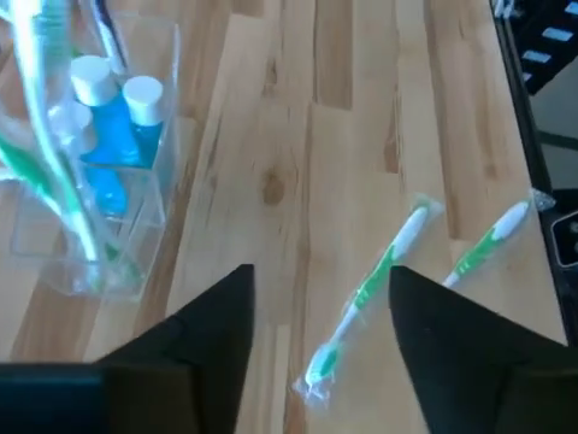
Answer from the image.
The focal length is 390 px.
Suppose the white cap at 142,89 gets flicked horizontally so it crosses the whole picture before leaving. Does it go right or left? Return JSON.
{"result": "right"}
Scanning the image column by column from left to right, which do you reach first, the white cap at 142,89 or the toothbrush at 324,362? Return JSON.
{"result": "the white cap"}
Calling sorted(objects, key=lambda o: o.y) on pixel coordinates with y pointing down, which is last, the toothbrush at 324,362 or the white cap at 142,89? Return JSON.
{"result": "the toothbrush"}
